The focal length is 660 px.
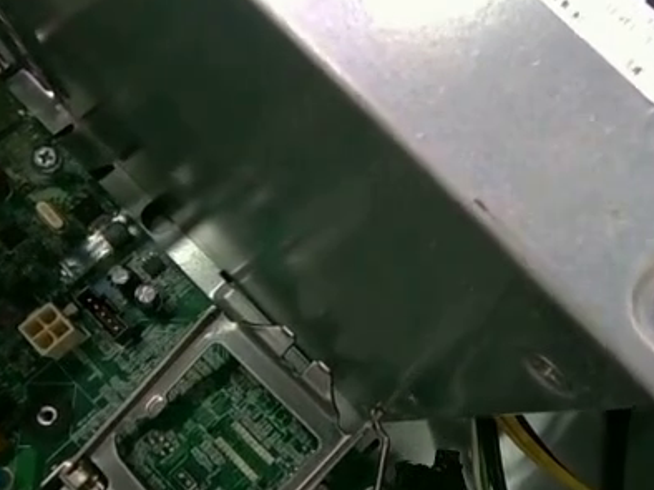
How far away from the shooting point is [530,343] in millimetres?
59

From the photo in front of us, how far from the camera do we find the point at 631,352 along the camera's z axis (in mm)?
48

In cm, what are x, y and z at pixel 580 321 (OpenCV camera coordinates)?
(2.0, 0.6, 4.9)

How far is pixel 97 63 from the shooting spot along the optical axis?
12.4cm

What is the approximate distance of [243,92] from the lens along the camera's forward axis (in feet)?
0.236

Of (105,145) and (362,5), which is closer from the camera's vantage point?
(362,5)

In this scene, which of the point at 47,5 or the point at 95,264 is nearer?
the point at 47,5

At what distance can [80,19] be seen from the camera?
107 millimetres

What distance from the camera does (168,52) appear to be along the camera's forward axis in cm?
8.3

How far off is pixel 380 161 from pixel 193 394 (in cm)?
13.9

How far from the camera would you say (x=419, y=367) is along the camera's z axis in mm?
100

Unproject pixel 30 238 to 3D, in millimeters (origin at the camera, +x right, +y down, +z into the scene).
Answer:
(-81, -2, 189)

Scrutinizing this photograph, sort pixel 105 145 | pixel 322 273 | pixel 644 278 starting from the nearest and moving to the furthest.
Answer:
pixel 644 278 → pixel 322 273 → pixel 105 145

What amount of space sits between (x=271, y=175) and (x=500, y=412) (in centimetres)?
4.3

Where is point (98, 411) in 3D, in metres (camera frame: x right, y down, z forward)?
(-0.059, 0.043, 0.179)

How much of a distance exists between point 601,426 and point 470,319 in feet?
0.513

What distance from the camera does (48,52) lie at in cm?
15.5

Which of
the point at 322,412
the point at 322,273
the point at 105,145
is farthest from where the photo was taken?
the point at 105,145

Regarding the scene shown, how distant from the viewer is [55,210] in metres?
0.192

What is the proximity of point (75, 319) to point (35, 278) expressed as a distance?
17mm

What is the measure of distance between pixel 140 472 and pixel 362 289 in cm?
11.1

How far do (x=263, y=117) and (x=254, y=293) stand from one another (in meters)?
0.112

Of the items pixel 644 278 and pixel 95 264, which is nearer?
pixel 644 278
